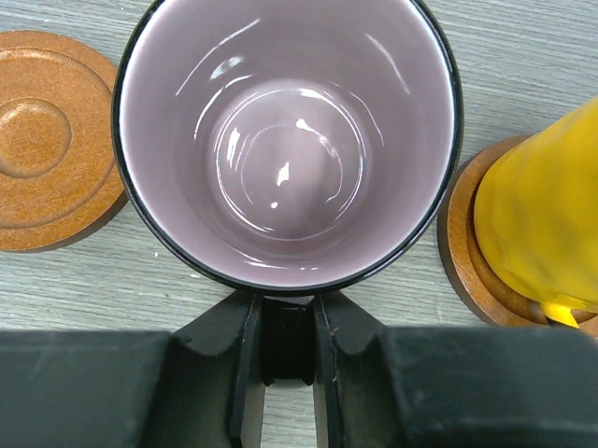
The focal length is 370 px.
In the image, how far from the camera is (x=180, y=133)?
0.375 ft

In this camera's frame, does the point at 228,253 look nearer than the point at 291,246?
Yes

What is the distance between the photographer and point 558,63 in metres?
0.218

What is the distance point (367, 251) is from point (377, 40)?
6.2 centimetres

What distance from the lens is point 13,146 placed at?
175 mm

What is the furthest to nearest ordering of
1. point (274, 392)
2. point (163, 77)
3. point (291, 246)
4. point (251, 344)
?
point (274, 392) → point (291, 246) → point (163, 77) → point (251, 344)

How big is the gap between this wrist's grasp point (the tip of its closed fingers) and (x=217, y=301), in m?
0.048

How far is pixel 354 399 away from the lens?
0.050 metres

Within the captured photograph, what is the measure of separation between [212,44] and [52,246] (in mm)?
124

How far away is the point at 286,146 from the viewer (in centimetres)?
13.4

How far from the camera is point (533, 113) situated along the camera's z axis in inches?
8.29

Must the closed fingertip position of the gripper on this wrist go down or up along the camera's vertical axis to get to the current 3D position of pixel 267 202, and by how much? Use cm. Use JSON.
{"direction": "up", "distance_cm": 2.7}

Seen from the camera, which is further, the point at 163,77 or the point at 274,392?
the point at 274,392

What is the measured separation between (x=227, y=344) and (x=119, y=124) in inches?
2.38

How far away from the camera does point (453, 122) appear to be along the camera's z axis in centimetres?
9.3

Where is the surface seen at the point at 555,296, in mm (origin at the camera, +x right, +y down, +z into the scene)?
(110, 29, 153)

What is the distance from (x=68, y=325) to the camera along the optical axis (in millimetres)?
170

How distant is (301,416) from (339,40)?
15.9 cm

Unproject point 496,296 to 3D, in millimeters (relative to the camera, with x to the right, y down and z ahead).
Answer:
(100, 34, 180)

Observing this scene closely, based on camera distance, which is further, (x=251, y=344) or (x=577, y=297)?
(x=577, y=297)

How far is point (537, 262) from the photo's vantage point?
143 mm

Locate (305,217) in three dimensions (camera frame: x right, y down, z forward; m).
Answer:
(0.004, -0.004, 0.133)

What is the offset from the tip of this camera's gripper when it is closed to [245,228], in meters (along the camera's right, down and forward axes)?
(-0.015, -0.018, -0.017)

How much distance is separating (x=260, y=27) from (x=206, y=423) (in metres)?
0.109

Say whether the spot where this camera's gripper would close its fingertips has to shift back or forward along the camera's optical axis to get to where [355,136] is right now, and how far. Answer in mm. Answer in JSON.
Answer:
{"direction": "back", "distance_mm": 18}

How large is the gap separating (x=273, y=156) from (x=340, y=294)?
0.057m

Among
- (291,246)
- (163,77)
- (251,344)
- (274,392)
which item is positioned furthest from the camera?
(274,392)
